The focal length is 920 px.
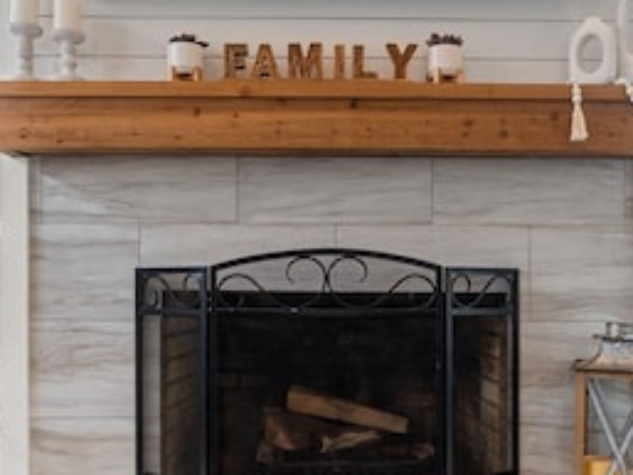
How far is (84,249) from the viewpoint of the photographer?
2.47m

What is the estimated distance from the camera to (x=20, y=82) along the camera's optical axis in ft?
7.37

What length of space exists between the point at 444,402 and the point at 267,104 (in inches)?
32.9

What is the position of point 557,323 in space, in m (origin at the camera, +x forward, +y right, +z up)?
(2.46, 0.65, -0.23)

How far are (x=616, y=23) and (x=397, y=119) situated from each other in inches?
26.8

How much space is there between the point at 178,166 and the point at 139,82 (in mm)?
294

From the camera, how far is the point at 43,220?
97.1 inches

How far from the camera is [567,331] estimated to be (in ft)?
8.07

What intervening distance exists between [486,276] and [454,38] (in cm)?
62

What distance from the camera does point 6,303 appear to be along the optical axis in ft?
7.96

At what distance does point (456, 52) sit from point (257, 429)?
107cm

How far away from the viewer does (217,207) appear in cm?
248

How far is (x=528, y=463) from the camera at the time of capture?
8.00ft

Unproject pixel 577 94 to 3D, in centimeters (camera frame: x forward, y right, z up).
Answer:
(223, 63, 34)

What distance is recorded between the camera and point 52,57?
2.45 m

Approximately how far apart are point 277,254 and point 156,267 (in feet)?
1.12

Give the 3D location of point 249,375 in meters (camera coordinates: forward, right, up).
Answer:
(2.31, -0.17, -0.35)

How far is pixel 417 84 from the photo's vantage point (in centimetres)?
223
